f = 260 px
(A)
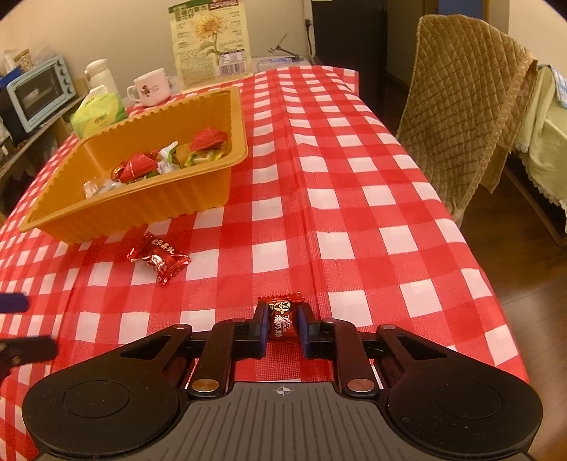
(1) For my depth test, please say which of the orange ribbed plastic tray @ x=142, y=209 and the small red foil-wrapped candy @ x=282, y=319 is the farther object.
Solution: the orange ribbed plastic tray
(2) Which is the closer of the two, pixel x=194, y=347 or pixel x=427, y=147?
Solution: pixel x=194, y=347
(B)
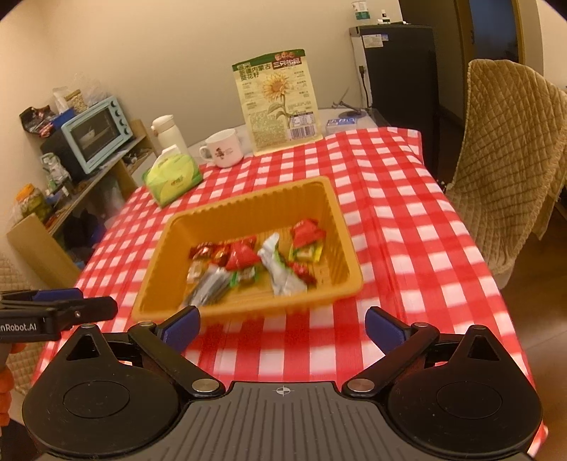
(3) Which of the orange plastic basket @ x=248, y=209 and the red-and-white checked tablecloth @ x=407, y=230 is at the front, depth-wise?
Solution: the red-and-white checked tablecloth
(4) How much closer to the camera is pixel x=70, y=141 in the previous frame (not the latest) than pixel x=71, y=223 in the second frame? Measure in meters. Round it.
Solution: 0.50 m
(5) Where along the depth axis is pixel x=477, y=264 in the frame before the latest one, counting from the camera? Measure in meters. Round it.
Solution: around 0.18 m
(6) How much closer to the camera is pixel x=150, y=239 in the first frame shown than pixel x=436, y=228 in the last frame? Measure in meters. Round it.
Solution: 0.12 m
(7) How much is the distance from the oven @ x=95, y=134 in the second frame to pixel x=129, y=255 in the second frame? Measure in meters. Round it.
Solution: around 1.03 m
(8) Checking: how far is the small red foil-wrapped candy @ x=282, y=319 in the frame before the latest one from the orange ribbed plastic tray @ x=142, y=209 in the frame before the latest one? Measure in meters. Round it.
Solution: around 0.18 m
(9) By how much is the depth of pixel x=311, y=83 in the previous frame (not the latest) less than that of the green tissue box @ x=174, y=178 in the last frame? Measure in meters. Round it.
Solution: 0.11 m
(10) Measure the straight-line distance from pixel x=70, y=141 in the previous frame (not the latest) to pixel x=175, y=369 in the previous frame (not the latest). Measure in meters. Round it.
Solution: around 0.85 m
